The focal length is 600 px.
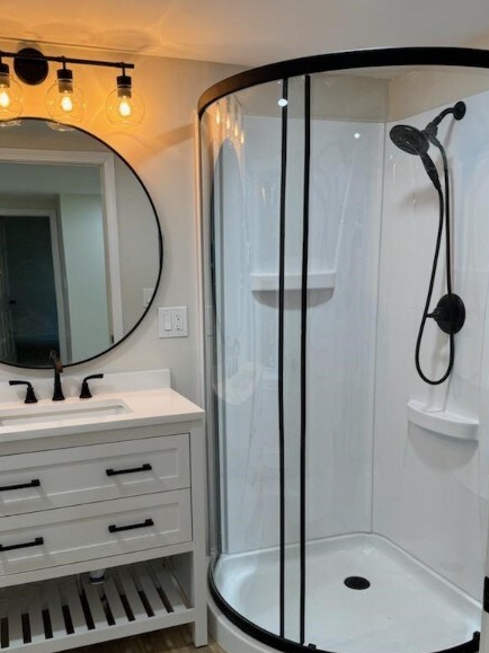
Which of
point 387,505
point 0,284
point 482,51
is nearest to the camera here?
point 482,51

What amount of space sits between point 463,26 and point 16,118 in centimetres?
166

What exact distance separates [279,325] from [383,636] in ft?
3.98

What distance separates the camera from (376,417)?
2.76 metres

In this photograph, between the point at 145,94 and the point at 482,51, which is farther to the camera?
the point at 145,94

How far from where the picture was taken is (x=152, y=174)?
98.6 inches

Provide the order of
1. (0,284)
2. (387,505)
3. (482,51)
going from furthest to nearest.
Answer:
1. (387,505)
2. (0,284)
3. (482,51)

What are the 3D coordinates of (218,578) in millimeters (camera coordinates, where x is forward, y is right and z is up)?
(2464, -110, -1054)

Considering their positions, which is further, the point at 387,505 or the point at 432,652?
the point at 387,505

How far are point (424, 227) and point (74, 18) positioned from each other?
150 centimetres

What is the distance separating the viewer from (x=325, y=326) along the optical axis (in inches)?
99.9

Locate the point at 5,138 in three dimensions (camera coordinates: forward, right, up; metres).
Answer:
(2.27, -0.90, 0.70)

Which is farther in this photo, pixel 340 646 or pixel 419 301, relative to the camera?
pixel 419 301

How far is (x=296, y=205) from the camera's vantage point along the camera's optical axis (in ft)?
7.71

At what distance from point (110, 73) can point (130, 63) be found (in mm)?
87

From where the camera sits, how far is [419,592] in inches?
96.6

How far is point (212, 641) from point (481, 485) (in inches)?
47.2

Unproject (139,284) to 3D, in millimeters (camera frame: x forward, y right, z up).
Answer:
(2505, -438, 171)

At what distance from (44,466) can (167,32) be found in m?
1.56

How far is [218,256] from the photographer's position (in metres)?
2.51

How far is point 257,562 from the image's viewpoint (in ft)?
8.31

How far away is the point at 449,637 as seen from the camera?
214 cm

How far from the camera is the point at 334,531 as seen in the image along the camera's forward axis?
2.74m
